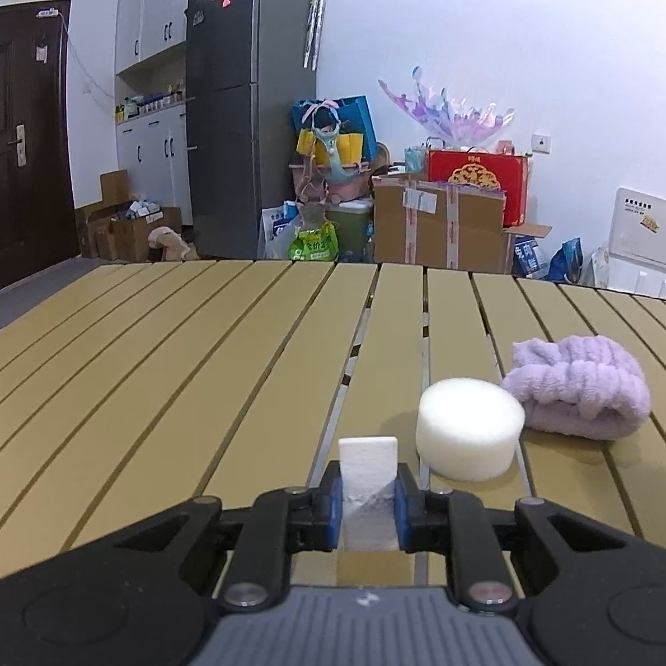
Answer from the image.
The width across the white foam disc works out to 58mm.
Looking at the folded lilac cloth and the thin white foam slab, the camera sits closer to the thin white foam slab.
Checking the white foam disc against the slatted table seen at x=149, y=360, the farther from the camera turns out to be the slatted table.
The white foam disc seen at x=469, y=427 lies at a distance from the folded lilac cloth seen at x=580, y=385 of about 74mm.
